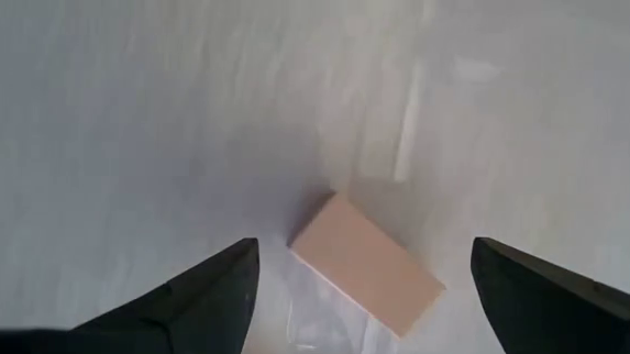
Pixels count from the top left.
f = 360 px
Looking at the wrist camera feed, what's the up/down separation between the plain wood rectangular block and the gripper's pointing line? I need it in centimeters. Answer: Nudge it 1.9 centimeters down.
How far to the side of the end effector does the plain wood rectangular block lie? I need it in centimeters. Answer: Best guess: 0.4 centimeters right.
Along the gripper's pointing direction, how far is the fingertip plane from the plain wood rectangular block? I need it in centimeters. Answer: 3.0 centimeters in the pointing direction.
